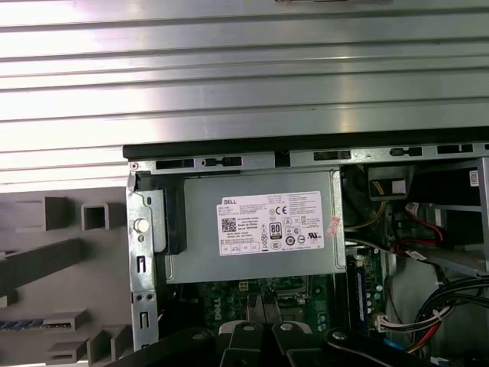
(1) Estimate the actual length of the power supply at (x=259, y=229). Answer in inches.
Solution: About 4.5 in
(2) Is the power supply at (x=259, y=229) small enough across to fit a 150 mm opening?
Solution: Yes
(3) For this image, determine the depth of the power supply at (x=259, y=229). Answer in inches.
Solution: About 8.8 in
